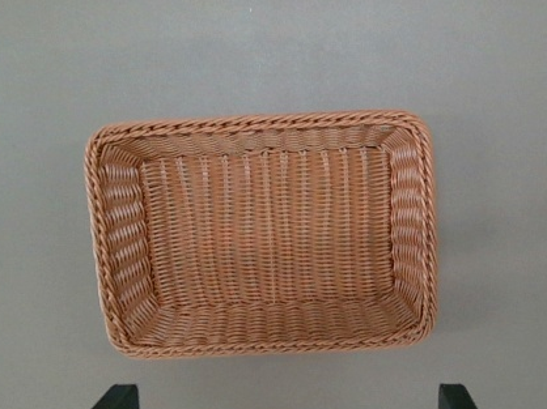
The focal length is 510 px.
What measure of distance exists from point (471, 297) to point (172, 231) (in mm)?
346

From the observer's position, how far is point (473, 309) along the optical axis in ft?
1.848

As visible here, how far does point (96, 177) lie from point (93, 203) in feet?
0.085

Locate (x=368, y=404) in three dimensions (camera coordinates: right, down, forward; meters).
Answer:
(0.112, 0.236, 0.589)

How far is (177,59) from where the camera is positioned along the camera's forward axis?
550mm

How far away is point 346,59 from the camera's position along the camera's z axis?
53.5 cm

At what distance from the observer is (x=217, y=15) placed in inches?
21.23

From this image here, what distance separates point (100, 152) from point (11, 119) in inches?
5.34

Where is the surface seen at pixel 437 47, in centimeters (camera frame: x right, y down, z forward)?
(17.5, -16.7, 52.5)

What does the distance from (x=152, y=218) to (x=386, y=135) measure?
0.270 m

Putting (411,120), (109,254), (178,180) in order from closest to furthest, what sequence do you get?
(411,120) → (109,254) → (178,180)

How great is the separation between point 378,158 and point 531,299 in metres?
0.243

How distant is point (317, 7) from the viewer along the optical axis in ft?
1.737

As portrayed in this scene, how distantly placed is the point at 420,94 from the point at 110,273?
1.223 feet

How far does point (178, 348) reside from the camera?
53.4 centimetres

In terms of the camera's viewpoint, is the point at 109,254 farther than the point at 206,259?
No

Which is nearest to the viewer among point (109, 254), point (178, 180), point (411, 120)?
point (411, 120)

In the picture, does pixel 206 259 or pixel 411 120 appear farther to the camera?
pixel 206 259

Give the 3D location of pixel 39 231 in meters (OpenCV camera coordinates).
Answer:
(-0.259, 0.031, 0.590)

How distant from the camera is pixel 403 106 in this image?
53.7cm

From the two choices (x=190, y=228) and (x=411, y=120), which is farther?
(x=190, y=228)

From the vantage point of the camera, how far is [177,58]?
55.0 centimetres

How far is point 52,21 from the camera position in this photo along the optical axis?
554 millimetres
